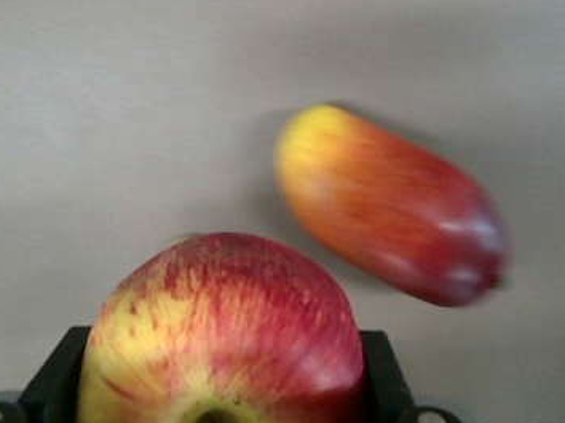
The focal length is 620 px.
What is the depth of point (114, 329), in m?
0.132
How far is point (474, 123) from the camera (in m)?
0.318
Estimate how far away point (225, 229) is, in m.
0.325
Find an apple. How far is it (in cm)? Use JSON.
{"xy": [219, 411], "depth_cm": 12.9}
